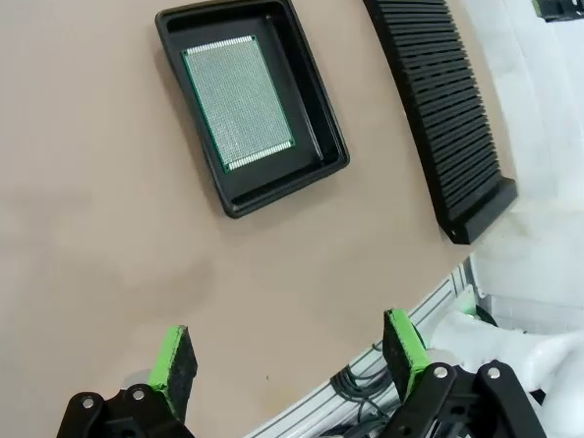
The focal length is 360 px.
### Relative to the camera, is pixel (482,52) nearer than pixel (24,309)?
No

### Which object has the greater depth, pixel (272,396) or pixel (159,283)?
Pixel (272,396)

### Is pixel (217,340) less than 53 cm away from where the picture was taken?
Yes

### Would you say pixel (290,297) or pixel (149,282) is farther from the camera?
Pixel (290,297)

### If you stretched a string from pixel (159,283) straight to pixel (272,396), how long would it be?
About 16.8 cm

